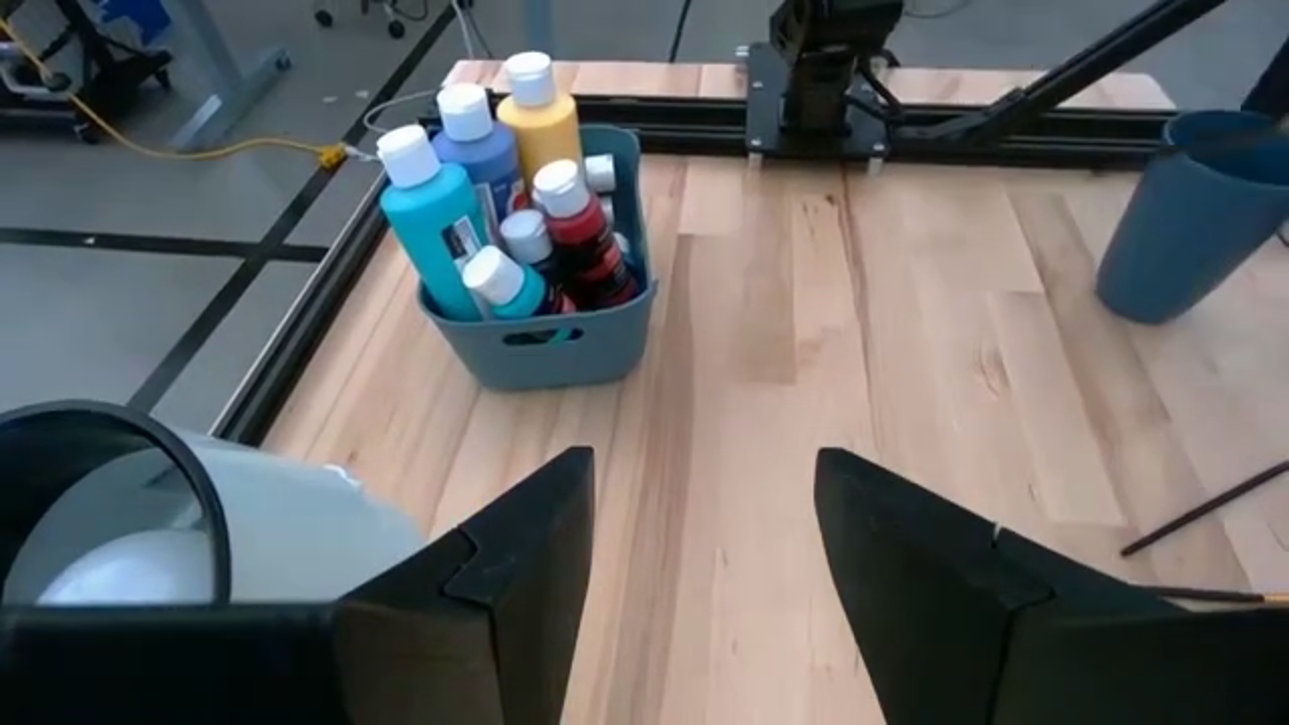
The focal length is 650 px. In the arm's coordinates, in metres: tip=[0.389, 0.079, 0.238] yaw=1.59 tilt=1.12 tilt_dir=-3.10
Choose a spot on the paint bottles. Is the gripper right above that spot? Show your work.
Paint bottles: at (494, 192)
Where the gripper would land: below the picture
Gap right in the picture ≈ -0.108 m
Gap up in the picture ≈ 0.281 m
Picture right, in the arm's axes = (cos(yaw), sin(yaw)) = (cos(1.59), sin(1.59)) = (-0.019, 1.000)
Picture up, in the arm's axes = (-sin(yaw), cos(yaw)) = (-1.000, -0.019)
Move = gap right × picture right + gap up × picture up = -0.108 × (-0.019, 1.000) + 0.281 × (-1.000, -0.019) = (-0.279, -0.113) m
Goal = tip + move = (0.389, 0.079) + (-0.279, -0.113) = (0.110, -0.034) m
Distance to move = √((-0.279)² + (-0.113)²) = 0.301 m
Lined up (within 0.02 m)? 0.301 ≥ 0.02, so no
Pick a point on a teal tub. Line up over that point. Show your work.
Teal tub: at (536, 345)
Where the gripper would land: below the picture
Gap right in the picture ≈ -0.087 m
Gap up in the picture ≈ 0.220 m
Picture right, in the arm's axes = (cos(yaw), sin(yaw)) = (cos(1.59), sin(1.59)) = (-0.019, 1.000)
Picture up, in the arm's axes = (-sin(yaw), cos(yaw)) = (-1.000, -0.019)
Move = gap right × picture right + gap up × picture up = -0.087 × (-0.019, 1.000) + 0.220 × (-1.000, -0.019) = (-0.218, -0.091) m
Goal = tip + move = (0.389, 0.079) + (-0.218, -0.091) = (0.171, -0.012) m
Distance to move = √((-0.218)² + (-0.091)²) = 0.236 m
Lined up before moving (within 0.02 m)? 0.236 ≥ 0.02, so no
